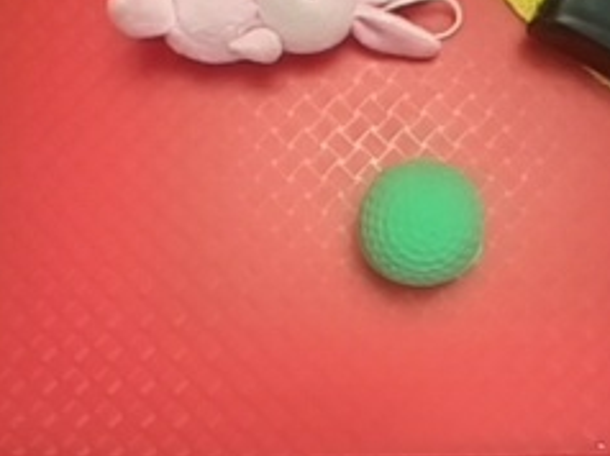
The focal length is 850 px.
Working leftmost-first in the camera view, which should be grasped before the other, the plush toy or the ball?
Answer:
The plush toy
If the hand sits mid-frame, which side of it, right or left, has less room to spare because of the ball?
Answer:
Right
